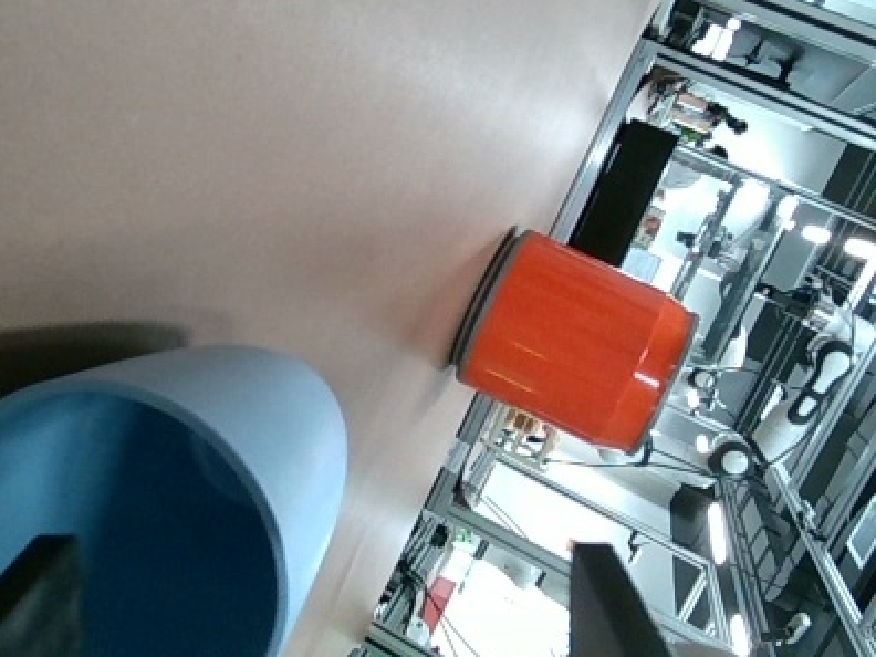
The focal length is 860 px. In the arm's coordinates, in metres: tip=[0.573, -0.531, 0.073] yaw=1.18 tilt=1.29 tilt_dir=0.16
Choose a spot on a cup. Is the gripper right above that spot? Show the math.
Cup: at (142, 558)
Where the gripper would land: (258, 553)
Offset right in the picture ≈ -0.008 m
Offset up in the picture ≈ -0.067 m
Picture right, in the arm's axes = (cos(yaw), sin(yaw)) = (cos(1.18), sin(1.18)) = (0.381, 0.925)
Picture up, in the arm's axes = (-sin(yaw), cos(yaw)) = (-0.925, 0.381)
Move = offset right · picture right + offset up · picture up = -0.008 · (0.381, 0.925) + (-0.067) · (-0.925, 0.381) = (0.059, -0.033) m
New position = tip + move = (0.573, -0.531) + (0.059, -0.033) = (0.632, -0.564) m
Length of the move = √(0.059² + (-0.033)²) = 0.068 m
Lined up (within 0.02 m)? 0.068 ≥ 0.02, so no
